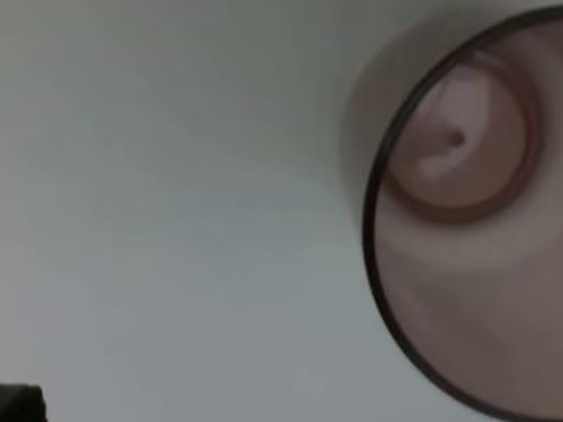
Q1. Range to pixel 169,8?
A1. In camera coordinates, pixel 169,8 has a depth of 242mm.

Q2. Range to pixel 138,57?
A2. In camera coordinates, pixel 138,57 has a depth of 245mm.

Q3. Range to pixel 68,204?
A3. In camera coordinates, pixel 68,204 has a depth of 252mm.

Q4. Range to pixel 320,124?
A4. In camera coordinates, pixel 320,124 has a depth of 248mm.

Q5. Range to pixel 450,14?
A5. In camera coordinates, pixel 450,14 has a depth of 242mm.

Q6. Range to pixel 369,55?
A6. In camera coordinates, pixel 369,55 has a depth of 245mm.

